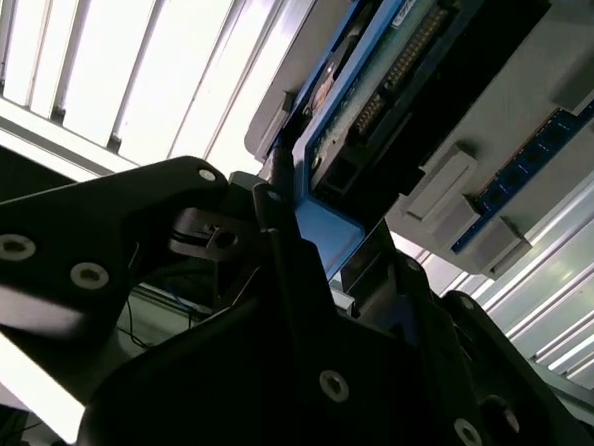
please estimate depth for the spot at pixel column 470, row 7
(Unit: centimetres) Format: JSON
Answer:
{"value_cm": 8.8}
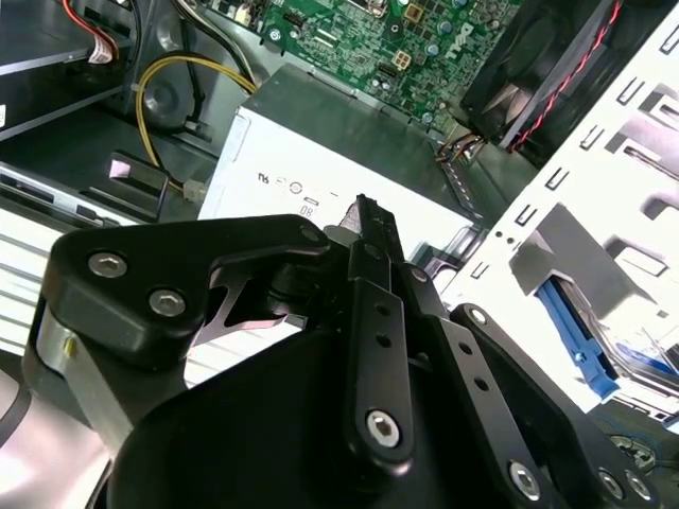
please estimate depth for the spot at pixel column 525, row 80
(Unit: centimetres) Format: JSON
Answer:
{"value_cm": 21.7}
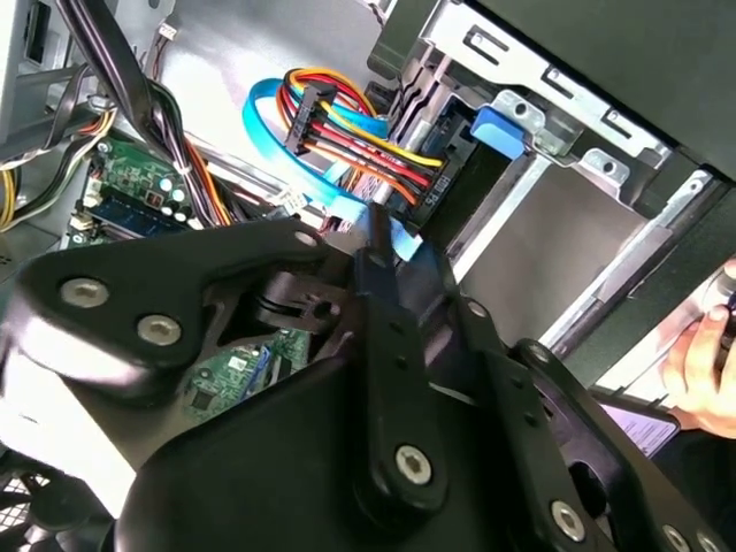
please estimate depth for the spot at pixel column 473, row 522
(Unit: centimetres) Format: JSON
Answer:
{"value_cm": 6.9}
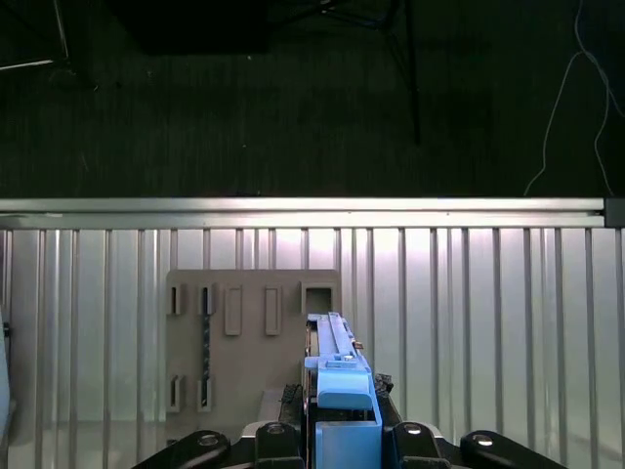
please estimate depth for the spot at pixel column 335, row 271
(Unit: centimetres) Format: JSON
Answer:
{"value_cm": 46.6}
